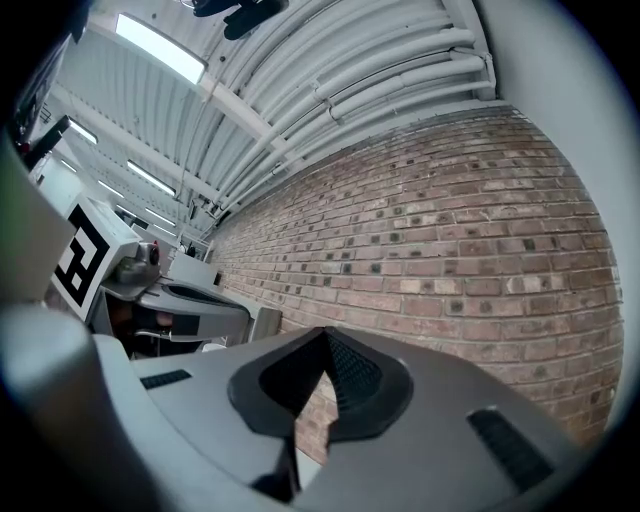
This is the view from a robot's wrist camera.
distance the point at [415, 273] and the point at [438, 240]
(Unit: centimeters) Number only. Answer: 13.3
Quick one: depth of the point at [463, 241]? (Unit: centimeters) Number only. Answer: 36.8
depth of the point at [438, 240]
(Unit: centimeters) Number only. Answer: 41.9
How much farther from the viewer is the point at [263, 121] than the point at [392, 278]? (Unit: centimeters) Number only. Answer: 57.7
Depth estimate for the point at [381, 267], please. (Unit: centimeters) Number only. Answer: 50.5
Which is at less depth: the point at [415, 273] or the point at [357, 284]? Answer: point at [415, 273]
